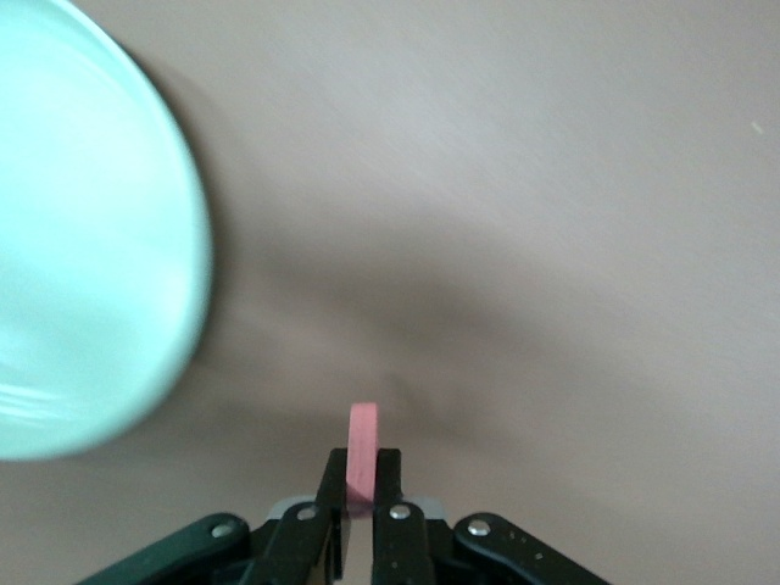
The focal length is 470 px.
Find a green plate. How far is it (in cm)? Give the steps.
Position in the image: (106, 243)
Opposite edges: (105, 34), (105, 439)
Span in pixels = 439 - 34 = 405 px
Actual span ≈ 16.1 cm
Distance from the camera = focal length × actual span / span in pixels = 470 × 16.1 / 405 = 18.7 cm
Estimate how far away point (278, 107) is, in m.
0.194
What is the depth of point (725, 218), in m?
0.194
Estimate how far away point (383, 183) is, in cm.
19.9
